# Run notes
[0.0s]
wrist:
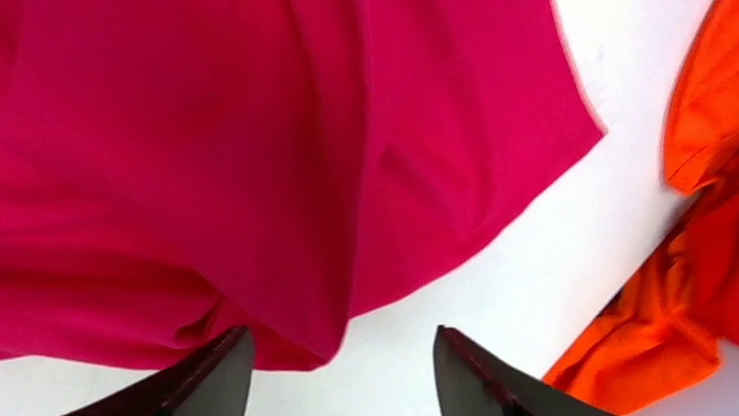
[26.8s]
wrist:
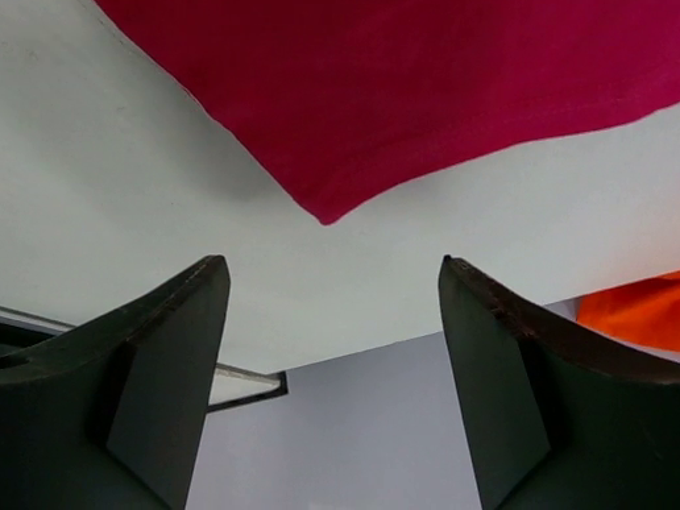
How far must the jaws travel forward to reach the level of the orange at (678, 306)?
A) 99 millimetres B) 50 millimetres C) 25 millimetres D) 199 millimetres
A
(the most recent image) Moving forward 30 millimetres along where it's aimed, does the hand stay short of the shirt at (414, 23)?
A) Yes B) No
B
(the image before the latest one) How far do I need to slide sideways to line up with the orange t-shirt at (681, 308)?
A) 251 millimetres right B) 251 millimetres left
A
